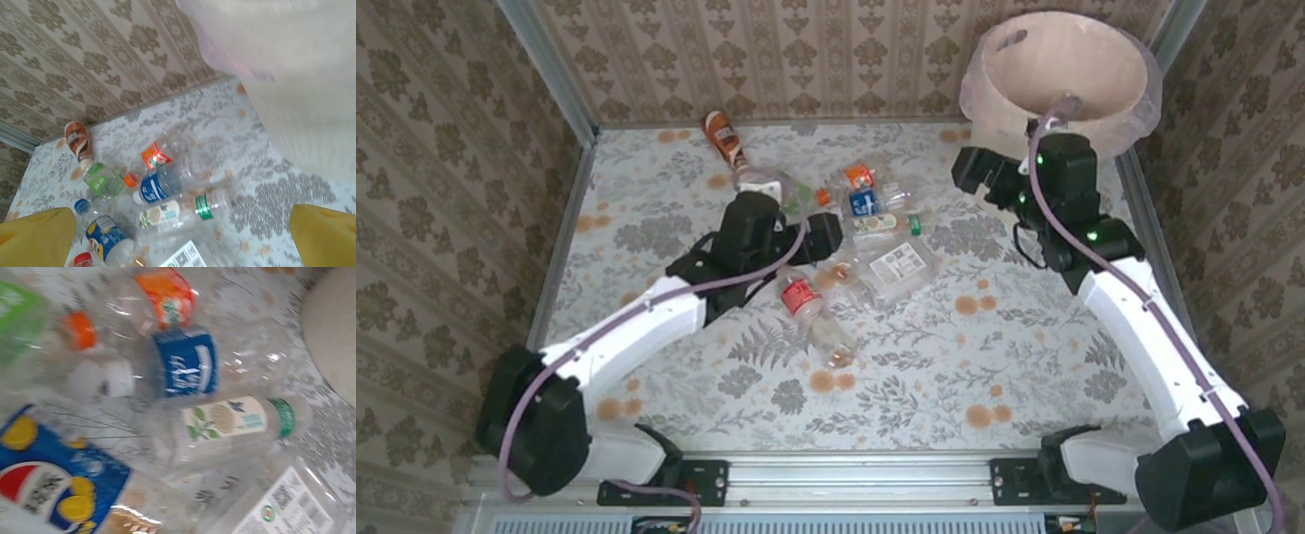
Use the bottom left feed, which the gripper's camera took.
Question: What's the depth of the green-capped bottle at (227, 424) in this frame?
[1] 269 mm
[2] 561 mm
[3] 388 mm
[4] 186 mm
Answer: [1] 269 mm

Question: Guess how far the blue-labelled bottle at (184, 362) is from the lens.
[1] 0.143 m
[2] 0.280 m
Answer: [2] 0.280 m

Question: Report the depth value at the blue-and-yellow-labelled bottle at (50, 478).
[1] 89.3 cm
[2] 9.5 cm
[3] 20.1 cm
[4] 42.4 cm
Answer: [3] 20.1 cm

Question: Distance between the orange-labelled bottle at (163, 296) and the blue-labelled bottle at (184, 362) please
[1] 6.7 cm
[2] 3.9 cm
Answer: [1] 6.7 cm

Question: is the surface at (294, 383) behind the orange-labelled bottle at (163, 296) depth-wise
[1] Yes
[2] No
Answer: [1] Yes

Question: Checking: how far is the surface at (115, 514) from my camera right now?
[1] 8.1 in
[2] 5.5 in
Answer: [1] 8.1 in

